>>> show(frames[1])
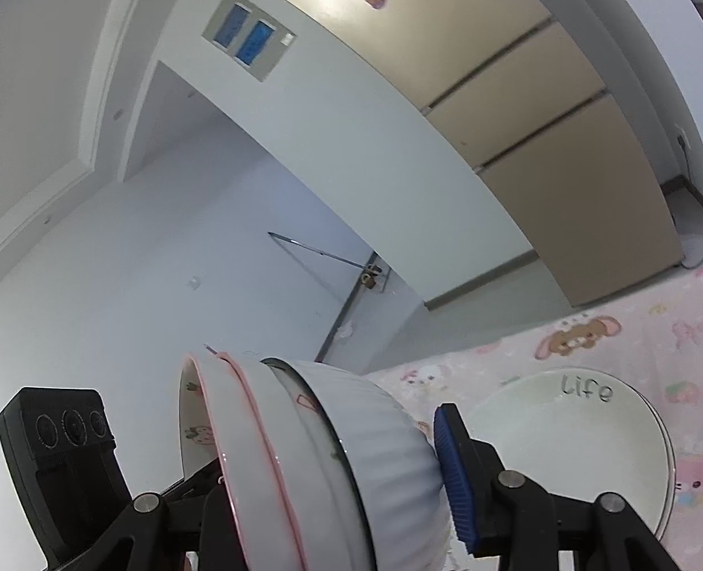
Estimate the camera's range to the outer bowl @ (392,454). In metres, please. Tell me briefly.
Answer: Estimated at 0.08m.
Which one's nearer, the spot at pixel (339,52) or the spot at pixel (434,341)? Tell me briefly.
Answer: The nearer one is the spot at pixel (339,52).
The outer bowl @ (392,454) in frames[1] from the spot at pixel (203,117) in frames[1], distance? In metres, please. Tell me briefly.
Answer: The distance is about 3.79m.
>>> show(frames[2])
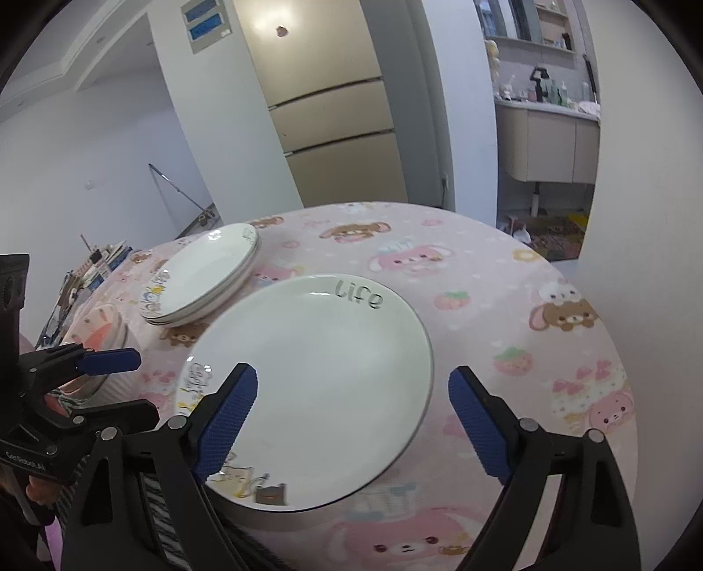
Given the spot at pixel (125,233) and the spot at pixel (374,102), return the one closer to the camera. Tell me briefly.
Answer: The spot at pixel (374,102), by the look of it.
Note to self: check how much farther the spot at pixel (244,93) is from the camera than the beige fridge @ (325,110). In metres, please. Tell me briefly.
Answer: By about 0.33m.
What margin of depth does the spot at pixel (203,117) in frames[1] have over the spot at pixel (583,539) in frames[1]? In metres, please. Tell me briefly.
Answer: 3.02m.
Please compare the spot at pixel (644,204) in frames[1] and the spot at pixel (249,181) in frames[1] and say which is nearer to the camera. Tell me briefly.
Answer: The spot at pixel (644,204) in frames[1] is closer to the camera.
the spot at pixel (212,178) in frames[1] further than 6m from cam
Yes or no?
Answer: no
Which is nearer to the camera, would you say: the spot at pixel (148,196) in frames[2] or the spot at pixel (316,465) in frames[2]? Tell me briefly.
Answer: The spot at pixel (316,465) in frames[2] is the nearer one.
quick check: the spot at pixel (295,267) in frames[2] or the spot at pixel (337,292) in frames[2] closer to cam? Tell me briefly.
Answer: The spot at pixel (337,292) in frames[2] is nearer.
